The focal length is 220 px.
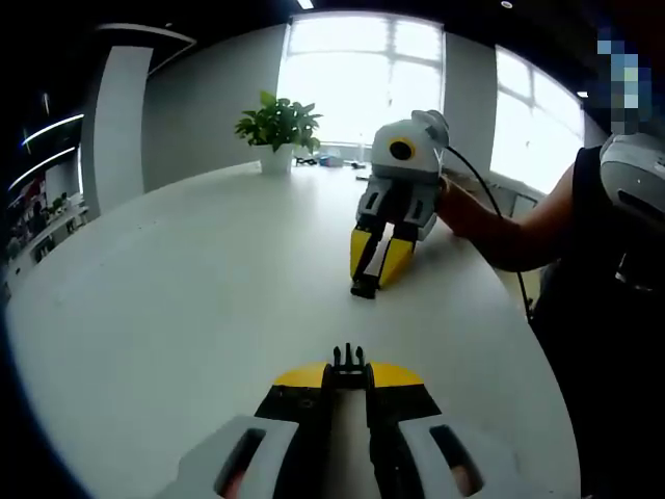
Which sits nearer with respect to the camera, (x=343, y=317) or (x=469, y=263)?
(x=343, y=317)

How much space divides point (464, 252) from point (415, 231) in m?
0.15

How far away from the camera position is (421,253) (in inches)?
11.06

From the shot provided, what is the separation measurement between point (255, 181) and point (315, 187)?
0.810ft

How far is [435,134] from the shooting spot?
7.72 inches

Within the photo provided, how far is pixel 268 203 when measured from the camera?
1.440ft

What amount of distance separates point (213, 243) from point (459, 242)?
37.7 centimetres

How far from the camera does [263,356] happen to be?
13.3 cm

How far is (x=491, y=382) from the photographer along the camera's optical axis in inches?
4.45

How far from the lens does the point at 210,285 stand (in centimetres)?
19.1

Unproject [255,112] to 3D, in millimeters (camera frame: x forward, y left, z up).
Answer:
(685, 347, 589)

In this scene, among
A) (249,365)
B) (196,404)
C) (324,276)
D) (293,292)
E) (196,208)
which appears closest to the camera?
(196,404)

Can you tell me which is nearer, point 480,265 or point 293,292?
point 293,292

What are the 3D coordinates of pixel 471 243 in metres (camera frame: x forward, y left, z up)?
(0.326, -0.220, 0.027)

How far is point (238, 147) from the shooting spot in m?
2.09

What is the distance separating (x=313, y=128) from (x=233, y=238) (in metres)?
0.69

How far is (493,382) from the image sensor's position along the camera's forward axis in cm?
11.3

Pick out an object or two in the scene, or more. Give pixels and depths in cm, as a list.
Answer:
- white table [187, 291]: 17.8 cm
